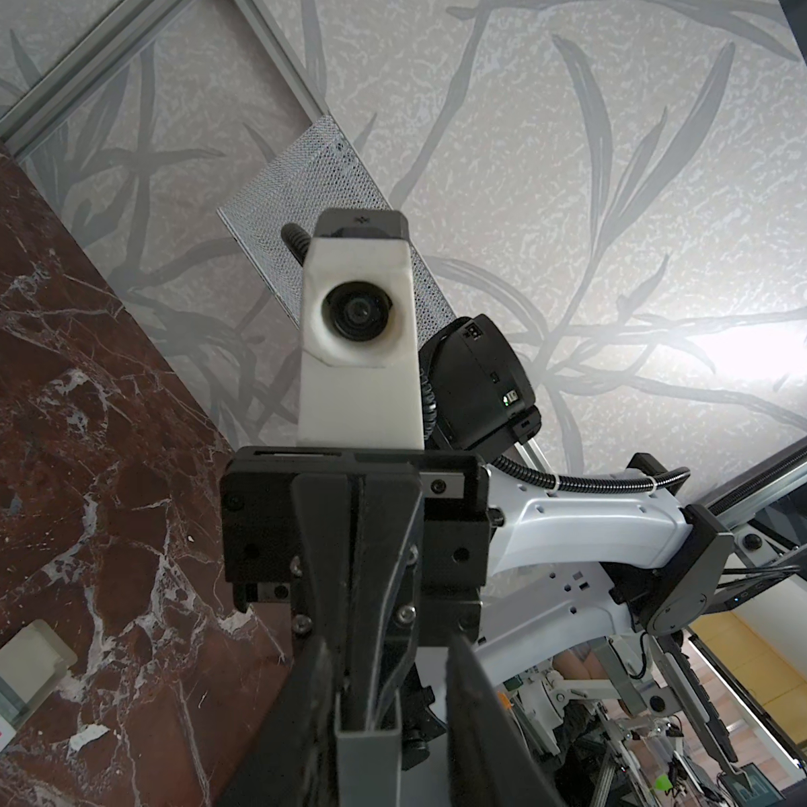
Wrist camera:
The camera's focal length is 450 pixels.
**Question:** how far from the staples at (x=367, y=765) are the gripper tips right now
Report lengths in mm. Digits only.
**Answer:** 17

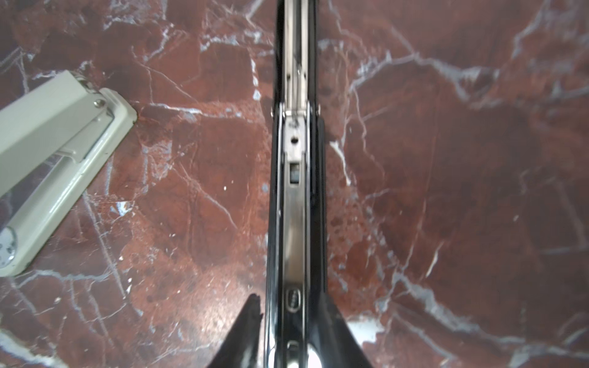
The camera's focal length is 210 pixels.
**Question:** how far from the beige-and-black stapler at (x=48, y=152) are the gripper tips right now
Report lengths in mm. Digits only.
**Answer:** 161

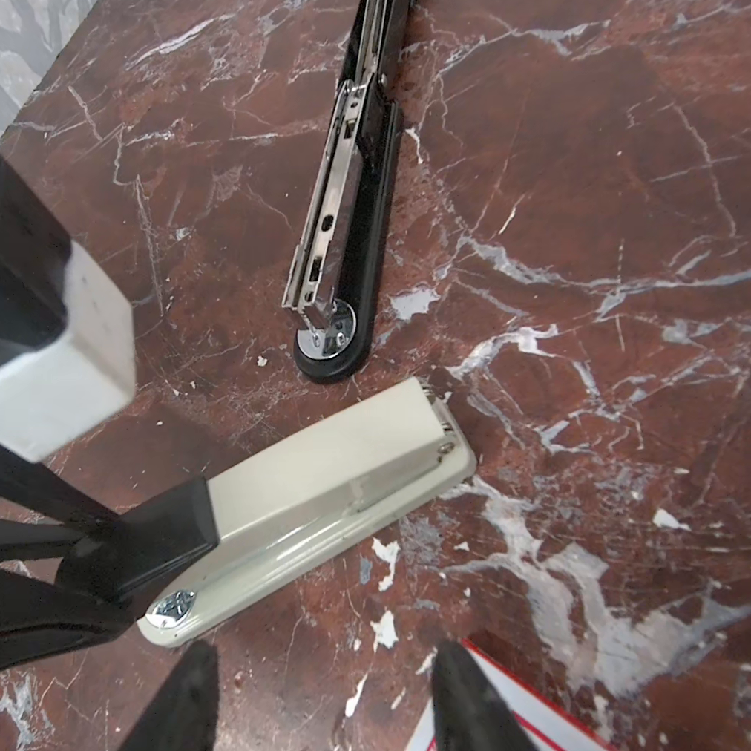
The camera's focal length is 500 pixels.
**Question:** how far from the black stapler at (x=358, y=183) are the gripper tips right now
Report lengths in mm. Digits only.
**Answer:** 201

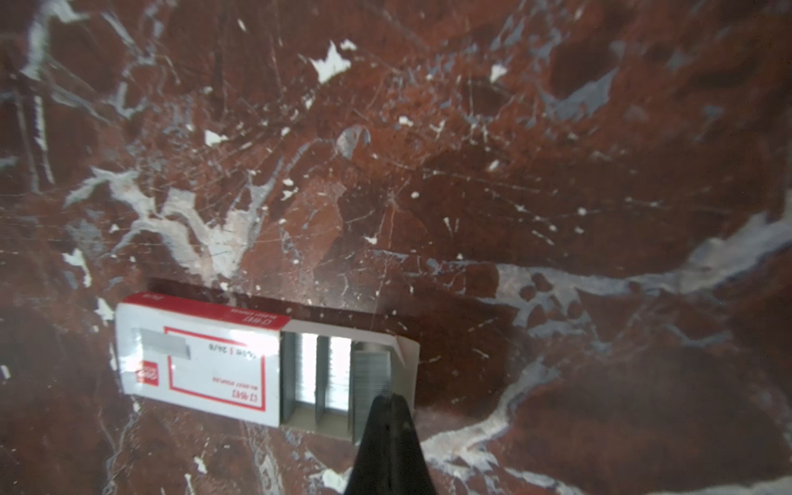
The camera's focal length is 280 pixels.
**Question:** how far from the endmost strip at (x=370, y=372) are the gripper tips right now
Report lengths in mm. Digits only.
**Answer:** 13

